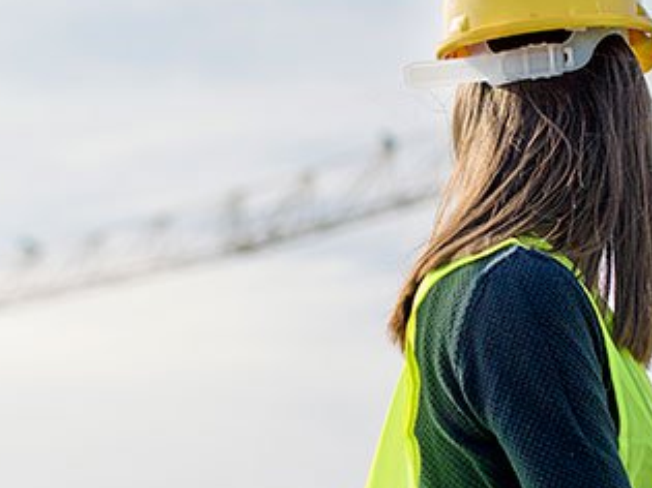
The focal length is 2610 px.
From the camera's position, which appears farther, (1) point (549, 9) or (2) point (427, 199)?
(2) point (427, 199)

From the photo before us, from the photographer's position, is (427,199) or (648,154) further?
(427,199)

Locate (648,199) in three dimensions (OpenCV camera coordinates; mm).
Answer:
(404, -56, 3253)

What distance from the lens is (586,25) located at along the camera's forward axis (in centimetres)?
337

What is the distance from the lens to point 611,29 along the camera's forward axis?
340 cm

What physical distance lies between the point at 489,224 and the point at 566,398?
0.29 meters

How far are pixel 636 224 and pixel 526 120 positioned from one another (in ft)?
0.63

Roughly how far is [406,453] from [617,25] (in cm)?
63

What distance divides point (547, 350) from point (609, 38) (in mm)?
577

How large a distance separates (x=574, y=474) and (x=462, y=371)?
19 cm

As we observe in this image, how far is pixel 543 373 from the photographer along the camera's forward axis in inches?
117

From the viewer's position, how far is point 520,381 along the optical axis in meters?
2.96

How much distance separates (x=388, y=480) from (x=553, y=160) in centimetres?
48

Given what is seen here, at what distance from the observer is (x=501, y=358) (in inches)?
117

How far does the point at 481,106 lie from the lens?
3.34 metres

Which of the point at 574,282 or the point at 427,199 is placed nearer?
the point at 574,282

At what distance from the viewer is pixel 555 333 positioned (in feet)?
9.80

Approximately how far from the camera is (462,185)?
128 inches

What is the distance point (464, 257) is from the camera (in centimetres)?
312

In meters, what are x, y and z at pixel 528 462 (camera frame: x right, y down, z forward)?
(0.23, 0.25, 2.94)

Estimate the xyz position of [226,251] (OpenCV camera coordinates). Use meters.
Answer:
(-2.10, 0.15, 55.34)
